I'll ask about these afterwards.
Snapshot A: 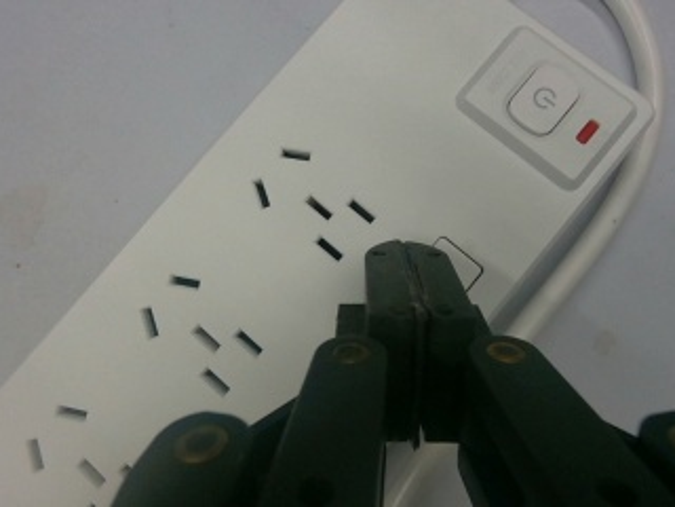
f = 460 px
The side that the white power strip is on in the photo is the right.
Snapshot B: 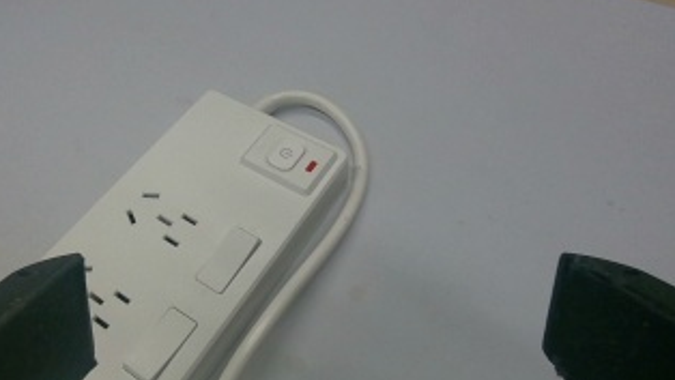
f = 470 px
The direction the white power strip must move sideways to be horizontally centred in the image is right.
